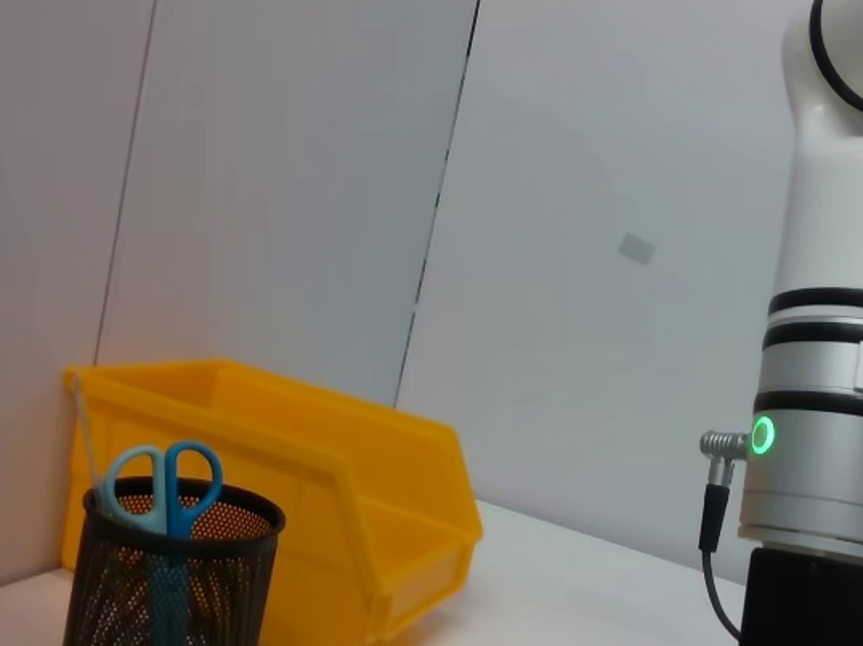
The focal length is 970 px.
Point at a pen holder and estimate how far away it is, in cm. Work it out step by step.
Pixel: (153, 625)
Edge pixels: (70, 604), (258, 633)
Apparent span = sqrt((258 - 70)^2 + (633 - 604)^2) = 190 px
Physical span: about 7.4 cm
Depth = focal length * physical span / apparent span = 970 * 7.4 / 190 = 37.8 cm
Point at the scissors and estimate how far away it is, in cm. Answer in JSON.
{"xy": [158, 492], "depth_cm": 43.5}
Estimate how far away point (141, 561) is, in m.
0.37
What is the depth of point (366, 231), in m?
0.82
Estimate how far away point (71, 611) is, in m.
0.39
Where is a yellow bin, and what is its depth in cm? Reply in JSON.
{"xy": [307, 513], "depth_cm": 49.4}
